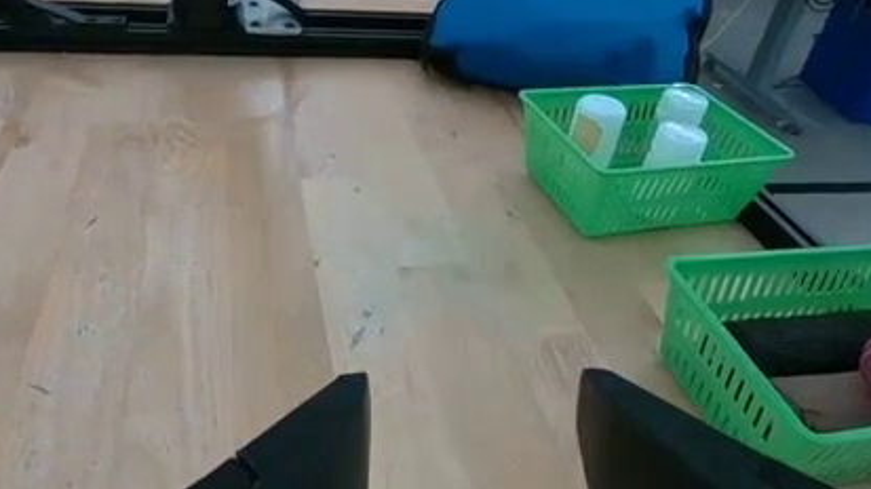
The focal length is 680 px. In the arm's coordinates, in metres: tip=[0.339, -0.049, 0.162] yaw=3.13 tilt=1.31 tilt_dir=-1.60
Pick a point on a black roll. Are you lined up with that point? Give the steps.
Black roll: pixel (804, 344)
Going straight down, the gripper lands: below the picture
Error right in the picture ~ 0.196 m
Error up in the picture ~ 0.175 m
Picture right, in the arm's axes = (cos(yaw), sin(yaw)) = (cos(3.13), sin(3.13)) = (-1.000, 0.012)
Picture up, in the arm's axes = (-sin(yaw), cos(yaw)) = (-0.012, -1.000)
Move = error right * picture right + error up * picture up = 0.196 * (-1.000, 0.012) + 0.175 * (-0.012, -1.000) = (-0.198, -0.173) m
Goal = tip + move = (0.339, -0.049) + (-0.198, -0.173) = (0.141, -0.222) m
Distance to move = sqrt((-0.198)**2 + (-0.173)**2) = 0.263 m
Lined up (within 0.02 m)? 0.263 >= 0.02, so no
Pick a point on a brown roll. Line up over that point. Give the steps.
Brown roll: pixel (825, 399)
Going straight down, the gripper lands: below the picture
Error right in the picture ~ 0.190 m
Error up in the picture ~ 0.141 m
Picture right, in the arm's axes = (cos(yaw), sin(yaw)) = (cos(3.13), sin(3.13)) = (-1.000, 0.012)
Picture up, in the arm's axes = (-sin(yaw), cos(yaw)) = (-0.012, -1.000)
Move = error right * picture right + error up * picture up = 0.190 * (-1.000, 0.012) + 0.141 * (-0.012, -1.000) = (-0.192, -0.139) m
Goal = tip + move = (0.339, -0.049) + (-0.192, -0.139) = (0.147, -0.188) m
Distance to move = sqrt((-0.192)**2 + (-0.139)**2) = 0.237 m
Lined up before the move (within 0.02 m)? 0.237 >= 0.02, so no
